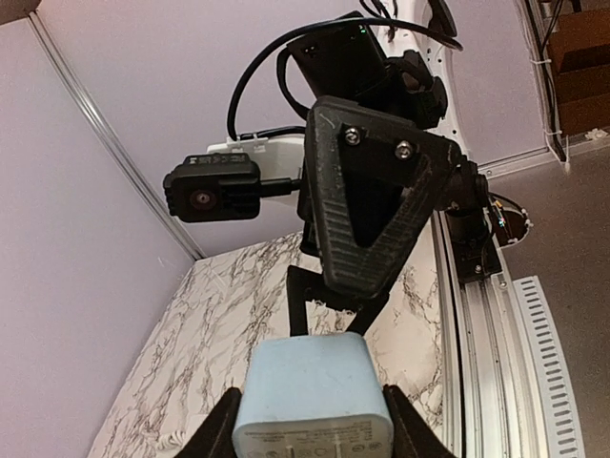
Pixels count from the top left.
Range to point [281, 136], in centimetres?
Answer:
Roughly 18.0 cm.
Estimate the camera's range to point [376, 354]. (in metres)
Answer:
It's roughly 0.424 m from the lens.
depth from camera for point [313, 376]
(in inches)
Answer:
I'd estimate 3.4 in.
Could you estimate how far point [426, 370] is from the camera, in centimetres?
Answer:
36.7 cm.
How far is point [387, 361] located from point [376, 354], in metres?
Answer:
Best guess: 0.022 m.
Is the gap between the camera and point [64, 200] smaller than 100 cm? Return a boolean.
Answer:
True
